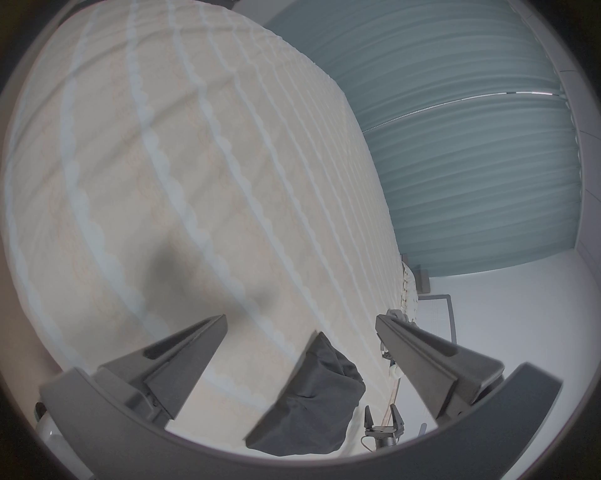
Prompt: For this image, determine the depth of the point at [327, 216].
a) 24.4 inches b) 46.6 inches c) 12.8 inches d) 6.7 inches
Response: c

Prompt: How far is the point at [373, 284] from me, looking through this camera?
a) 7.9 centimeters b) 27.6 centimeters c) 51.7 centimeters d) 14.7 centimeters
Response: c

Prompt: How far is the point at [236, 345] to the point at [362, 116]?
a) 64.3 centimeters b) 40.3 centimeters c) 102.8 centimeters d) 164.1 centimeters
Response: d

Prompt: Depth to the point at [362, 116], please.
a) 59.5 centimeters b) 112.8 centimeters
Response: b

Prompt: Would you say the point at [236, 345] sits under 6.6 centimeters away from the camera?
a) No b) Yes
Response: a

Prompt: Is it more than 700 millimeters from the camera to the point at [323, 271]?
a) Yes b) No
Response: b

